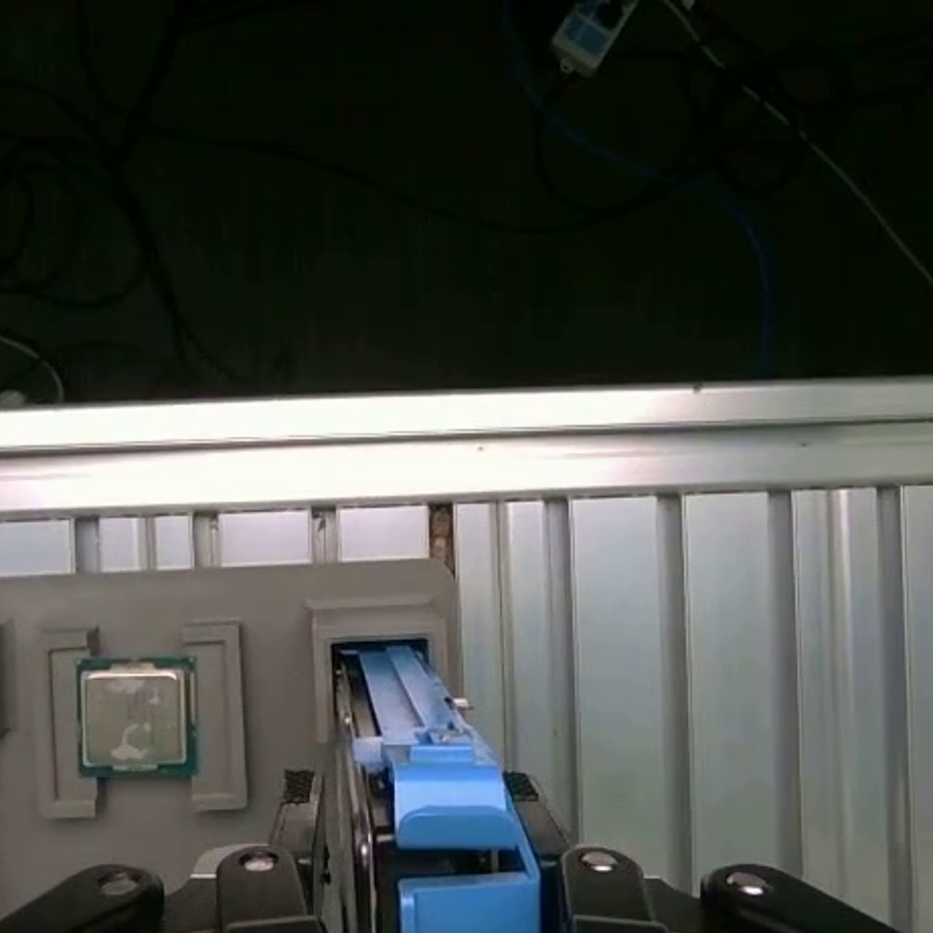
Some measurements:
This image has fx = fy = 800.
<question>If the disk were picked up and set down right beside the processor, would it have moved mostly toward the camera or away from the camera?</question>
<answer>Away from the camera.</answer>
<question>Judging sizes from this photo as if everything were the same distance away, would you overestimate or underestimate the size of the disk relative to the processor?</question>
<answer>Overestimate.</answer>
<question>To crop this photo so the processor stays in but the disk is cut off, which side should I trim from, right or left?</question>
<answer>Right.</answer>
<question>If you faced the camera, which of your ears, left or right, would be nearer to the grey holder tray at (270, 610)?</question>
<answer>Right.</answer>
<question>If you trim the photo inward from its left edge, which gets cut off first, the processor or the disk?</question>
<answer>The processor.</answer>
